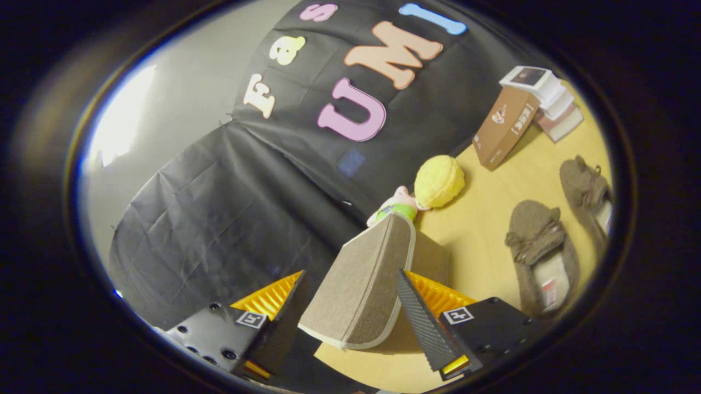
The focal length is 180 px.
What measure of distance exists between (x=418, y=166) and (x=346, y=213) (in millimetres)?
493

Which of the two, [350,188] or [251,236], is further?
[350,188]

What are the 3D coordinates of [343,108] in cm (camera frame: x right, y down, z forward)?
(-5.3, -52.3, 74.1)

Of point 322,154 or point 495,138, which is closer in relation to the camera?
point 495,138

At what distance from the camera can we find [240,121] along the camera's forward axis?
103.5 cm

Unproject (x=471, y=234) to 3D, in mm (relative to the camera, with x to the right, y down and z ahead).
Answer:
(247, 74, 320)

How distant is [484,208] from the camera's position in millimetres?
324

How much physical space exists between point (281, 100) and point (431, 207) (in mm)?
1018

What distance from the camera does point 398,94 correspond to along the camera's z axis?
60.1 cm

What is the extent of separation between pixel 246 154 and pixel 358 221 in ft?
2.841

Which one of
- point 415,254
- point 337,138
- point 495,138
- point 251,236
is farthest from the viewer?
point 337,138

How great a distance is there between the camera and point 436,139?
67.6 centimetres

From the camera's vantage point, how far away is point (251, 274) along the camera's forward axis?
0.663m

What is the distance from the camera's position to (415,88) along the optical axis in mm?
552

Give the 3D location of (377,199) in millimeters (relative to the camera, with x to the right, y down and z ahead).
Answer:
(128, -29, 1008)

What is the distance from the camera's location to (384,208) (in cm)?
57.4

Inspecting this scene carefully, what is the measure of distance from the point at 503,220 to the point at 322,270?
0.785 m

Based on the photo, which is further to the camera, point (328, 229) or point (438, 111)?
point (328, 229)

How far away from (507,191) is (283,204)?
0.948m

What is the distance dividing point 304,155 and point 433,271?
953mm

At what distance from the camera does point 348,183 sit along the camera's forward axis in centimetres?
100.2

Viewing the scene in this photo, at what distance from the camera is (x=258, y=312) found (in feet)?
0.233

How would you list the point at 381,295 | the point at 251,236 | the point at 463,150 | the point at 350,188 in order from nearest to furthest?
the point at 381,295, the point at 463,150, the point at 251,236, the point at 350,188
